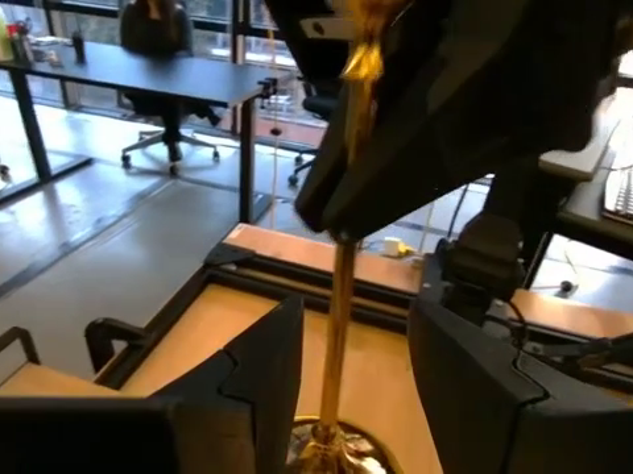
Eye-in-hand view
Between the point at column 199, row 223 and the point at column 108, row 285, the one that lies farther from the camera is the point at column 199, row 223.
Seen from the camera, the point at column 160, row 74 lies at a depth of 2.00 m.
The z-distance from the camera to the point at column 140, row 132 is 3.47 m.
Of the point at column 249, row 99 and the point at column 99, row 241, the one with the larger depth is the point at column 99, row 241.
